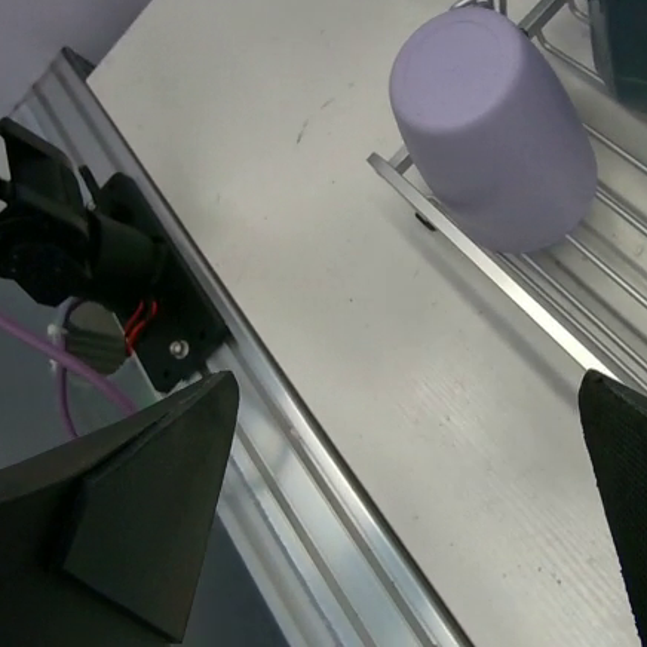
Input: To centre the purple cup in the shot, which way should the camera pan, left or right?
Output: right
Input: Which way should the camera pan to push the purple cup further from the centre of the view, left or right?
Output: left
